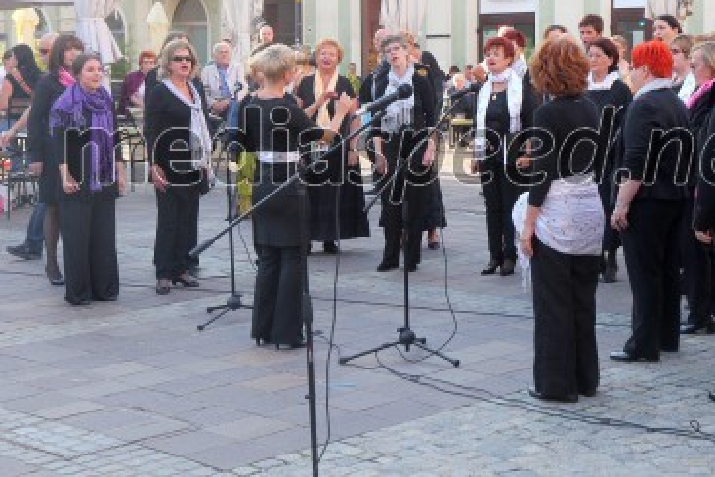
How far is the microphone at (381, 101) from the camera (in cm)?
665.2
